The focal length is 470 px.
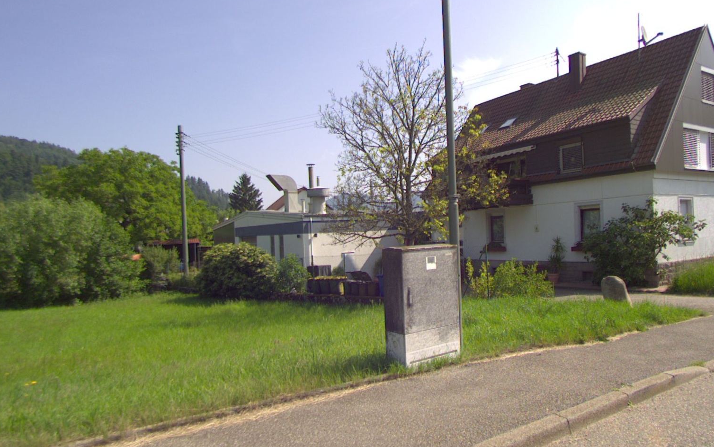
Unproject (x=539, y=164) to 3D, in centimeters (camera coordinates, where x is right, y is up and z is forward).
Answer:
(848, 263, 2195)

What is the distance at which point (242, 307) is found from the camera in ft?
63.7

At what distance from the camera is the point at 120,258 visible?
2961cm

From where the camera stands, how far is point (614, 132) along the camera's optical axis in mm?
18927

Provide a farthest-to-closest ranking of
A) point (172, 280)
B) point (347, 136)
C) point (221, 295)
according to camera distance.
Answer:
point (172, 280)
point (221, 295)
point (347, 136)

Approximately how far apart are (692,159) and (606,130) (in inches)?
143

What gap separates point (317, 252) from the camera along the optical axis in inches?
1094

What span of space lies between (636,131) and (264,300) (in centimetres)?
1673

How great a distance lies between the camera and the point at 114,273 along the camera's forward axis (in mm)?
28135

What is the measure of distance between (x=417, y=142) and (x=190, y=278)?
1814 cm

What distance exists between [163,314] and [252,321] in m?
6.69

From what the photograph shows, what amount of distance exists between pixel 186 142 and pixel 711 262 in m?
27.9

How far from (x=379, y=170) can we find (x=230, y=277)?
9611 mm

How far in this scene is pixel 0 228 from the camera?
85.5 feet

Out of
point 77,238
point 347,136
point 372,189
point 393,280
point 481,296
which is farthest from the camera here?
point 77,238

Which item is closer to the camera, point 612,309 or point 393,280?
point 393,280

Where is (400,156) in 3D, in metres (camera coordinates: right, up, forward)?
(1.31, 1.94, 14.30)

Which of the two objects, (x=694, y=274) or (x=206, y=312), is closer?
(x=694, y=274)

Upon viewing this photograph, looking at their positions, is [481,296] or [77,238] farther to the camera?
[77,238]

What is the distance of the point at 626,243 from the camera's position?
17033 millimetres

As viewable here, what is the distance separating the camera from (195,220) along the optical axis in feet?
158

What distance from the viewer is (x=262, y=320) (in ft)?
45.5

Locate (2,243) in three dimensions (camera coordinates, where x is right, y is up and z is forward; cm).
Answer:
(-1842, -99, 2447)
